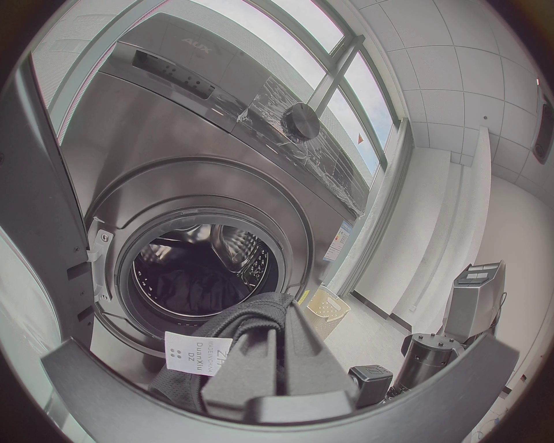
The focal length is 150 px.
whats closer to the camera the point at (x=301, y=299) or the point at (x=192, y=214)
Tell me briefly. The point at (x=192, y=214) is closest.
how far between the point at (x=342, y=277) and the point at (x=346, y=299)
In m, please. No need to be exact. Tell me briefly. Straight line: 0.41m.
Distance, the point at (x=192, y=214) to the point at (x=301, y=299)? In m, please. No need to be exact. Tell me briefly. approx 0.34m
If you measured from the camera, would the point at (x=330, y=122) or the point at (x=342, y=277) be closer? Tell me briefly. The point at (x=330, y=122) is closest.
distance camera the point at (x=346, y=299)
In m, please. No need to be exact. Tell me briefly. It's 1.83m away.
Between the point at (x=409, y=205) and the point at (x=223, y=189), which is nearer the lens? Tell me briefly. Looks like the point at (x=223, y=189).
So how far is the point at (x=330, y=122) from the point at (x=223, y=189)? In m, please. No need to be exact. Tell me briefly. Somewhere around 1.40m.
